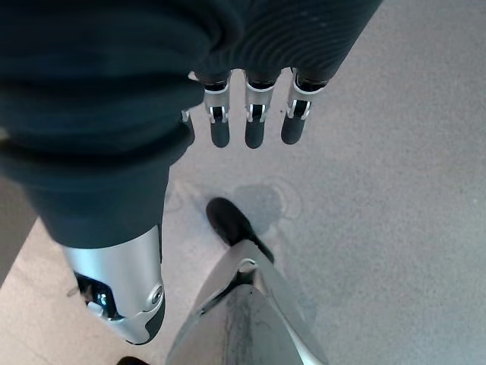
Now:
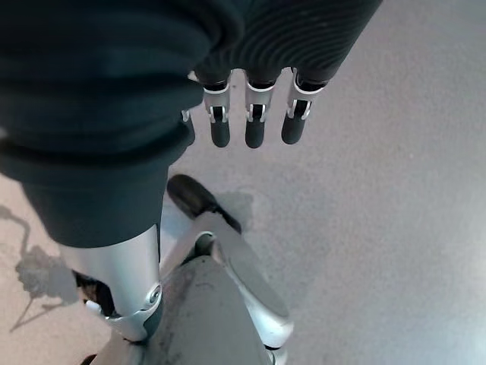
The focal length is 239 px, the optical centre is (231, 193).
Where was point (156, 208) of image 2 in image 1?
on the gripper
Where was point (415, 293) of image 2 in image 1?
[460, 352]
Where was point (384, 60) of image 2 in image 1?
[453, 90]
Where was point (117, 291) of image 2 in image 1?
on the gripper
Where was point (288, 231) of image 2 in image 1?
[324, 268]
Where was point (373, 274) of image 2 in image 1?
[415, 326]
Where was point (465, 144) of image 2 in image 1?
out of view
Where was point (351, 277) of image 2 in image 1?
[390, 326]
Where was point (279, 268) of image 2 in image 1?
[311, 305]
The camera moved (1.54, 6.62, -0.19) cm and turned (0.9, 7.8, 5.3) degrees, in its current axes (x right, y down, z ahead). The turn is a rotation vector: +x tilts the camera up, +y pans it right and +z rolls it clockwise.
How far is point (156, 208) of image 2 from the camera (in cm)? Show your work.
In image 1: it moves with the camera, so can't triangulate
Depth ≈ 8.2 cm
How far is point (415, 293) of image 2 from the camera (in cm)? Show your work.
In image 1: (460, 352)
Lens distortion: too large to triangulate
Depth ≈ 51.2 cm
